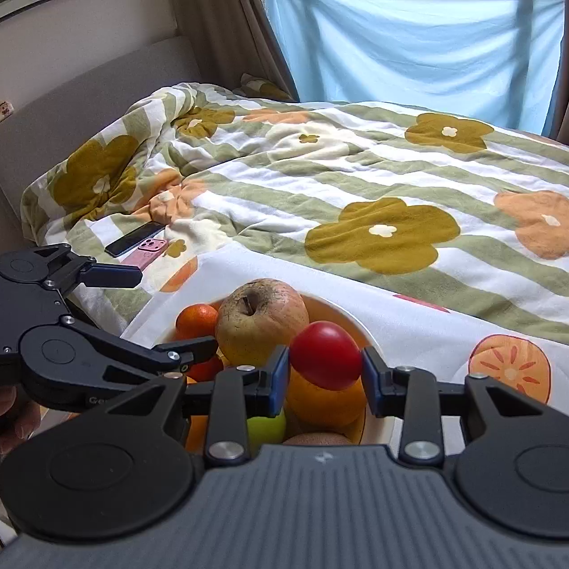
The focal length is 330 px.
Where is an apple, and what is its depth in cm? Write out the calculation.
Location: (265, 313)
Opposite edges: (220, 350), (295, 290)
Apparent span = √((295 - 220)² + (350 - 290)²) = 96 px
Real span ≈ 7.0 cm
Distance from the camera = focal length · real span / apparent span = 330 · 7.0 / 96 = 24.1 cm
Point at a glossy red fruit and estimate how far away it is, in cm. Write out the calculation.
Location: (324, 354)
Opposite edges: (306, 378), (349, 335)
Apparent span = √((349 - 306)² + (378 - 335)²) = 61 px
Real span ≈ 2.6 cm
Distance from the camera = focal length · real span / apparent span = 330 · 2.6 / 61 = 14.1 cm
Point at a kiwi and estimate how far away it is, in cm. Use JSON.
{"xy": [324, 436], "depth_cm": 19.1}
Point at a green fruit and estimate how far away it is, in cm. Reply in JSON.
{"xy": [265, 430], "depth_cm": 18.8}
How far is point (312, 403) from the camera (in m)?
0.202
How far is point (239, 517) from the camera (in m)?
0.039
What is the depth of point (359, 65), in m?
1.264
